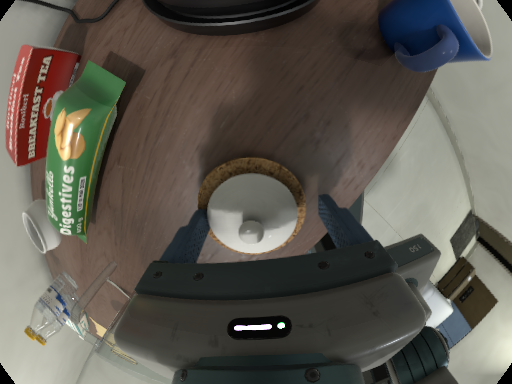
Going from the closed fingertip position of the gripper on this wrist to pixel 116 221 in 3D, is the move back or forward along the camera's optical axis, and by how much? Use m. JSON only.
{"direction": "forward", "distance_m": 0.026}

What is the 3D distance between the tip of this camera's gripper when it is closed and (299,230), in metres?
0.051

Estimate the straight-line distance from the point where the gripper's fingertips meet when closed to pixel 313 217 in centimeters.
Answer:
5.5

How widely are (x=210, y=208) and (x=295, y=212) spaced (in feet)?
0.234

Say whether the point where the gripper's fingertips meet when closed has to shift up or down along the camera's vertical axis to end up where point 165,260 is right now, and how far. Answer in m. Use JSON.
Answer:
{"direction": "down", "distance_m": 0.023}

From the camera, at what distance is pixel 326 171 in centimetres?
16.1

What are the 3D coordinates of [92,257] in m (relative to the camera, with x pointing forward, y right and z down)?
(0.221, -0.287, 0.115)

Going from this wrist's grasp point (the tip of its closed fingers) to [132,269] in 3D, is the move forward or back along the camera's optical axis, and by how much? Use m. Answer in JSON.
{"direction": "forward", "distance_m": 0.058}

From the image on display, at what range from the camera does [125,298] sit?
25.9cm

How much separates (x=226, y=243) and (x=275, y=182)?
73 mm

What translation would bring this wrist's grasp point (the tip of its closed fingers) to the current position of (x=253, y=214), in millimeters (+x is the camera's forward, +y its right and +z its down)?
(-18, -8, 0)

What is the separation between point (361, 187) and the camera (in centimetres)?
16.7

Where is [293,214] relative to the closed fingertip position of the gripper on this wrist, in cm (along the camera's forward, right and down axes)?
(-1.0, 2.6, 0.1)

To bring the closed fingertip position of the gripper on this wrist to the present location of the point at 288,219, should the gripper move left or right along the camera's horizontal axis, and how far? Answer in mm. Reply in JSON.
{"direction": "right", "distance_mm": 21}

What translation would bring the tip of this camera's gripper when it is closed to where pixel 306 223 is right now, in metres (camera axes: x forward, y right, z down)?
(0.020, 0.046, 0.014)

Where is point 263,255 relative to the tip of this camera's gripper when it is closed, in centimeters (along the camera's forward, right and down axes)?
(3.6, 0.2, 5.3)

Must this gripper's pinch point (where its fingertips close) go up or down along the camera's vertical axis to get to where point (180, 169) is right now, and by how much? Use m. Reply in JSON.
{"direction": "up", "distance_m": 0.039}

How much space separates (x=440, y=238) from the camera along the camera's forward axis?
1.222 meters

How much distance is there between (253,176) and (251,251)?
0.238 ft

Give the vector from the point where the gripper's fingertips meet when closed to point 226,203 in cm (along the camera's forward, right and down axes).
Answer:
(-1.7, -2.9, -0.9)
